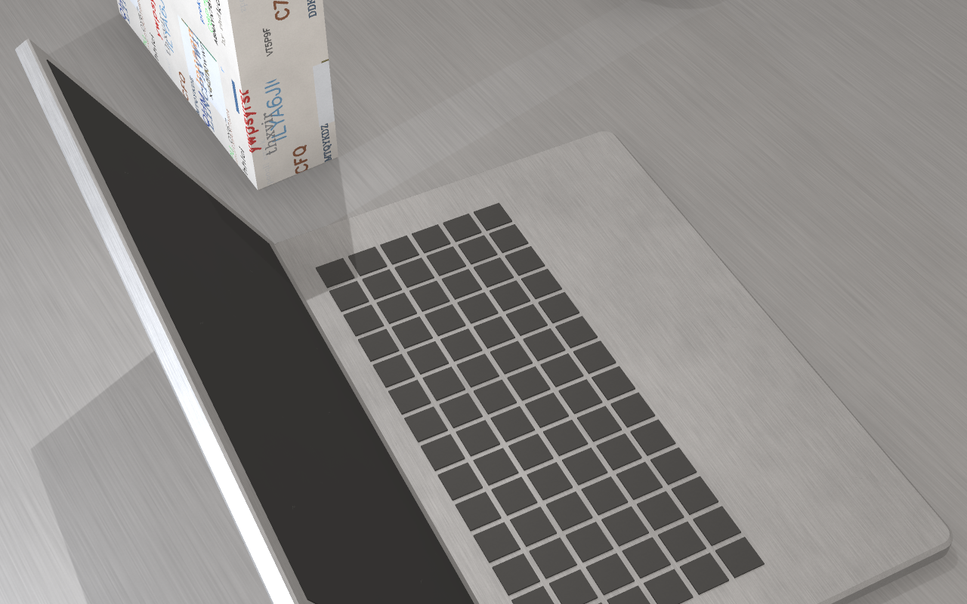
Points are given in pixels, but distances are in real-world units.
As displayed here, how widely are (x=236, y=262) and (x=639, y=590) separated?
24.1 centimetres

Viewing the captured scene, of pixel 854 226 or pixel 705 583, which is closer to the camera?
pixel 705 583

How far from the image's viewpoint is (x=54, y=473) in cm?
71.3

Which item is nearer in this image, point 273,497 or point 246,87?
point 273,497

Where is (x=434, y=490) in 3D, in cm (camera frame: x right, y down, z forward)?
(-2.3, 8.9, 69.1)

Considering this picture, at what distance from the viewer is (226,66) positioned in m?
0.797

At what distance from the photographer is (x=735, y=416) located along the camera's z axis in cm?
72.1

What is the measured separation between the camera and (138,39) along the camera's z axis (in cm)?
94.0

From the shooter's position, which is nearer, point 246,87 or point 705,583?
point 705,583

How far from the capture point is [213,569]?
67.6 cm

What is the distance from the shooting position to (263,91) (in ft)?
2.621

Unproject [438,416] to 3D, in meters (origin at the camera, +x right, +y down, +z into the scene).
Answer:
(-0.022, 0.056, 0.720)

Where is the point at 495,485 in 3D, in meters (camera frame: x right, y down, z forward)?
(0.006, 0.087, 0.693)

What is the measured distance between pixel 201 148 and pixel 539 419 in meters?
0.289

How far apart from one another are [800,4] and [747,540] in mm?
432

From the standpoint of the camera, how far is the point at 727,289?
77.8cm

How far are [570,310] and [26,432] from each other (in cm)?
28.2

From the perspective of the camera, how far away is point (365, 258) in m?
0.792

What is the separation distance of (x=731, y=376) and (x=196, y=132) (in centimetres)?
35.8

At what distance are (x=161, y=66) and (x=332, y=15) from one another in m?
0.117

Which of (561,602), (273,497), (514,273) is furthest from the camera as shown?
(514,273)

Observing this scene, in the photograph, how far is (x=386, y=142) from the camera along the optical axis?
0.874m

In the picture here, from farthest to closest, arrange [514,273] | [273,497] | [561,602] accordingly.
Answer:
1. [514,273]
2. [561,602]
3. [273,497]
